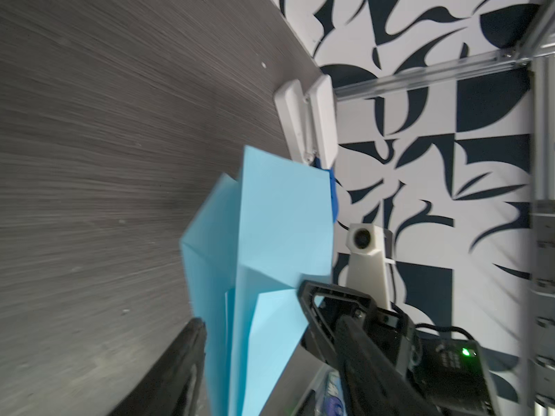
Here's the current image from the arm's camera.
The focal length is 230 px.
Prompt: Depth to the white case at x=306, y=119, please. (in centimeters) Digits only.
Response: 39.6

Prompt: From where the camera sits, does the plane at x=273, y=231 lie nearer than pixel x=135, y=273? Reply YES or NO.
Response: YES

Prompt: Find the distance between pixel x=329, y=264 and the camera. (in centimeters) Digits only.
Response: 21.8

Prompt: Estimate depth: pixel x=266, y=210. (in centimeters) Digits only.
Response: 16.9

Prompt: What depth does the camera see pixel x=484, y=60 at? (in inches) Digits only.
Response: 22.3

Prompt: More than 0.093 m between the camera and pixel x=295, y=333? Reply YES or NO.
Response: YES

